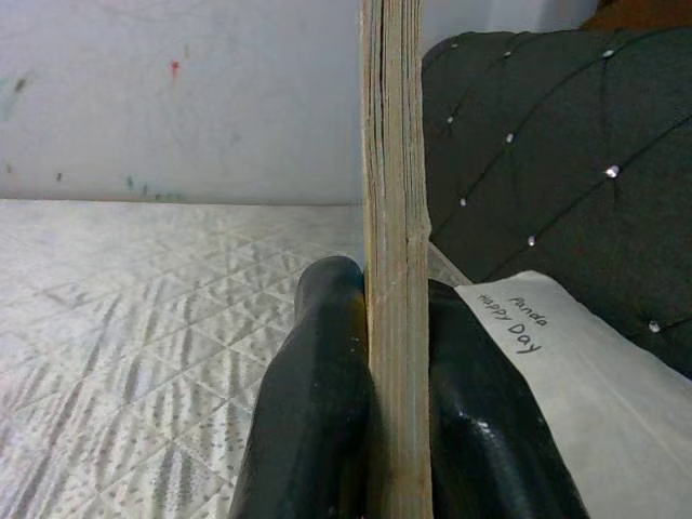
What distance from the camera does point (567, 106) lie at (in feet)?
2.543

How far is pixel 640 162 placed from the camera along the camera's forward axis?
0.644m

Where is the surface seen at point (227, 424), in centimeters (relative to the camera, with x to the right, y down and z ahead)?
(-17.1, 23.1, 61.1)

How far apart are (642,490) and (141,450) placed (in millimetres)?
558

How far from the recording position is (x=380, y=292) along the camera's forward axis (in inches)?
2.71

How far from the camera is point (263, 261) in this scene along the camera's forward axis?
3.498 ft

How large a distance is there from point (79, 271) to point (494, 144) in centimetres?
93.7

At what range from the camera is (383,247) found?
70 millimetres

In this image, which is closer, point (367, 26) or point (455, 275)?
point (367, 26)

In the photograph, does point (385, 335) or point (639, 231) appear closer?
point (385, 335)

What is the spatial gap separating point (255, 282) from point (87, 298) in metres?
0.324

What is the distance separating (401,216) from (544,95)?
89.4 centimetres

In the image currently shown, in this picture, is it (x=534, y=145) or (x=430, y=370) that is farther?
(x=534, y=145)

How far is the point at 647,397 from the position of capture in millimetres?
487

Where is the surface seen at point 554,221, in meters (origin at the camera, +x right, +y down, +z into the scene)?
(0.376, -0.069, 0.809)

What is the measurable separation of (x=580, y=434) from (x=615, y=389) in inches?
3.04

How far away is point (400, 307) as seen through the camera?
0.068m

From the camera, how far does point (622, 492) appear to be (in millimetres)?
410

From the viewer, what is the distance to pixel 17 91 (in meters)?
1.163

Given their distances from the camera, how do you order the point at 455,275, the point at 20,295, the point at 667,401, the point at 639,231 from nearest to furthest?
the point at 667,401 < the point at 639,231 < the point at 20,295 < the point at 455,275

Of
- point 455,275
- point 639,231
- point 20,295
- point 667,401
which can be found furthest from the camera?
point 455,275

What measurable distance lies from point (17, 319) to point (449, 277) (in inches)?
34.91

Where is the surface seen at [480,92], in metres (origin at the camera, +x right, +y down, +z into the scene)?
(0.304, -0.387, 1.020)
